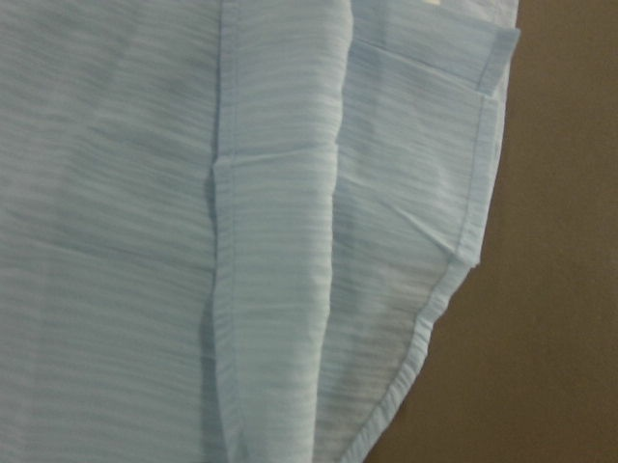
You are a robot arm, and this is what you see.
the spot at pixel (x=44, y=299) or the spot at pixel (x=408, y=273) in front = The spot at pixel (x=44, y=299).
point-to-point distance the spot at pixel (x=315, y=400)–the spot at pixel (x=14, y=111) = 16cm.
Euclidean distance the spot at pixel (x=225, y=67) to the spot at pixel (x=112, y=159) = 6cm.
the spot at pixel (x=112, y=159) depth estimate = 17cm.
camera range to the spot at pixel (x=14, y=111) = 17cm.
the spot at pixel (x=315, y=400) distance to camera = 17cm.
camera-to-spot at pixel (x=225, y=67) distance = 18cm.
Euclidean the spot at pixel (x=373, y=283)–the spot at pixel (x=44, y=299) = 13cm.
